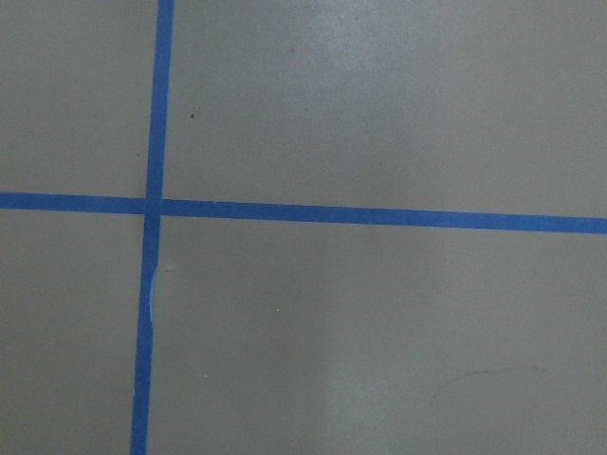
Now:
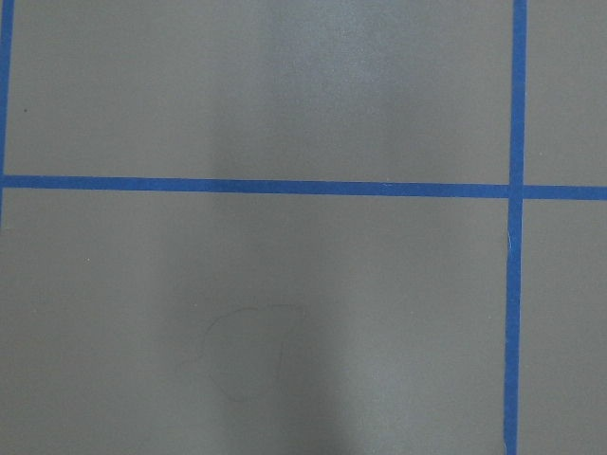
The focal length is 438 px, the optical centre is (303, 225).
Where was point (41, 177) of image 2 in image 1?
[211, 203]
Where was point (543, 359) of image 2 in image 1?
out of view
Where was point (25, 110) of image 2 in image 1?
[189, 115]
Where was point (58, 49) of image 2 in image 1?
[234, 39]
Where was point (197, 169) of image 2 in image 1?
[415, 197]
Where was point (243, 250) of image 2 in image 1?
[472, 299]
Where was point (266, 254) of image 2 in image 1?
[501, 304]
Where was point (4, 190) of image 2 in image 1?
[162, 218]
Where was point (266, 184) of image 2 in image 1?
[500, 218]
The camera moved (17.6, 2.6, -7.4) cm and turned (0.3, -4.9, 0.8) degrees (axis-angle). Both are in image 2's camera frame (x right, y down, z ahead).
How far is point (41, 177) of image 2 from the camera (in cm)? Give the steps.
In image 1: (211, 203)
Lens distortion: small
Corrected for the turn = (211, 203) rotated by (-0.3, 4.9, -0.8) degrees = (249, 207)
Disparity in x = 249 - 41 = 208 px
Pixels from centre = 249 - 303 = -54 px
Depth = (focal length * move right - pixels from centre * move ahead) / disparity = (438 * 17.6 - (-54) * (-7.4)) / 208 = (7708.8 - 399.6) / 208 = 7309.2 / 208 = 35.1 cm
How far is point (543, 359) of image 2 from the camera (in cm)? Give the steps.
In image 1: out of view, so can't triangulate
Depth by eye ~ 32.1 cm
